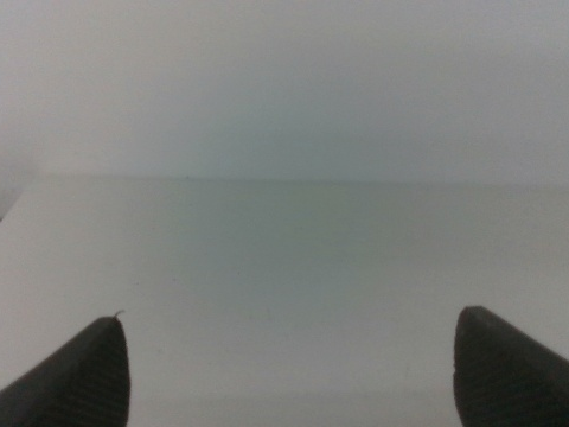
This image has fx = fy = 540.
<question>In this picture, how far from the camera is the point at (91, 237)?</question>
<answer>Roughly 0.509 m.</answer>
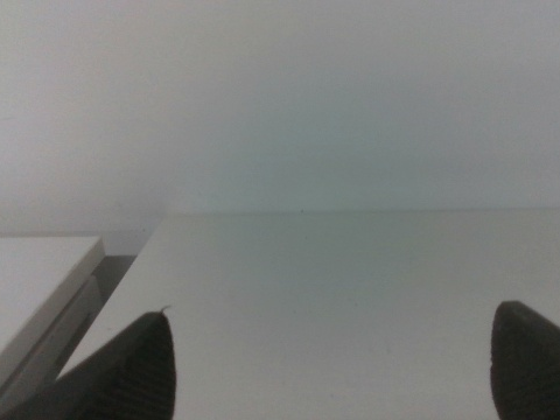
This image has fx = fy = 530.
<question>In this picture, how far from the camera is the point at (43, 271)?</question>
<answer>Roughly 0.564 m.</answer>
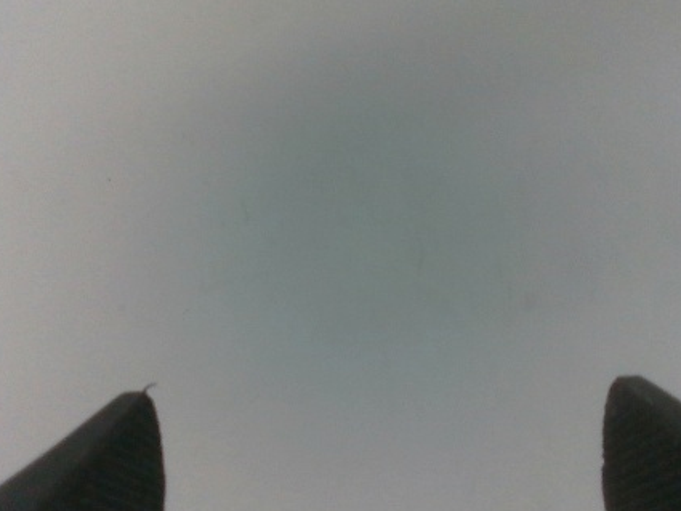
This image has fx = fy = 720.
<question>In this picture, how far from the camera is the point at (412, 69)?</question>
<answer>Roughly 0.466 m.</answer>
